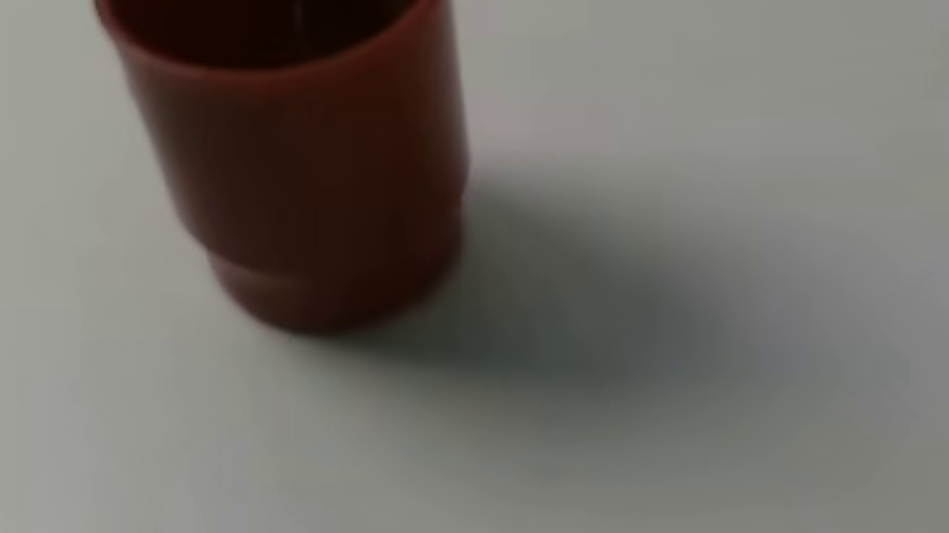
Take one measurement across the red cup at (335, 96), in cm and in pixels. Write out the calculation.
Actual size ≈ 7.7 cm
Edges: (141, 110), (461, 87)
Size in pixels = √((461 - 141)² + (110 - 87)²) = 321 px
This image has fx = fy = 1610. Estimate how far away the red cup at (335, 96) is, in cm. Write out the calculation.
Distance = focal length × actual size / size in pixels = 1610 × 7.7 / 321 = 38.6 cm
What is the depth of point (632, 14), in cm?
48.7
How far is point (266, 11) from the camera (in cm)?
40.9
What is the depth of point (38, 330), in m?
0.428
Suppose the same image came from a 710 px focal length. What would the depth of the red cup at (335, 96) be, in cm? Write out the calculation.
Distance = focal length × actual size / size in pixels = 710 × 7.7 / 321 = 17.0 cm
